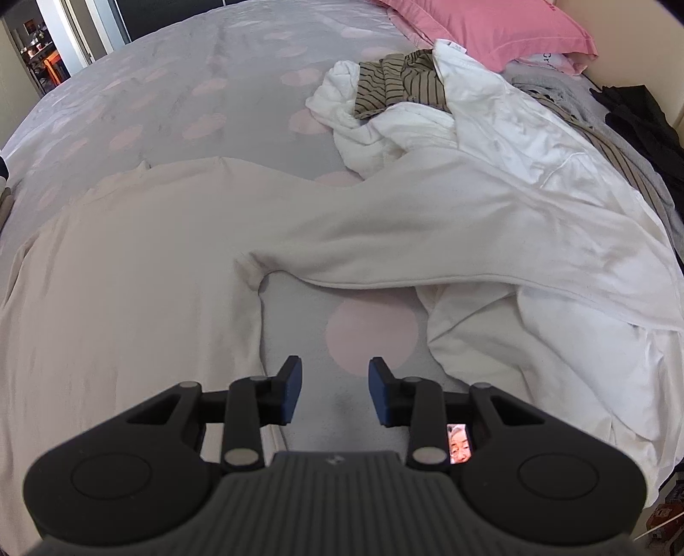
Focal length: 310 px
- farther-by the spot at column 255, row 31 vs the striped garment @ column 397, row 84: 10.8 in
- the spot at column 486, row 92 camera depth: 12.6 in
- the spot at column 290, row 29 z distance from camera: 24.2 in
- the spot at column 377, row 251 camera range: 10.0 in
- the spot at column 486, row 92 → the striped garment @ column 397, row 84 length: 4.7 in
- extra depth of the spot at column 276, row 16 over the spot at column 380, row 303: 17.4 in
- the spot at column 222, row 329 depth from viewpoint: 9.9 in
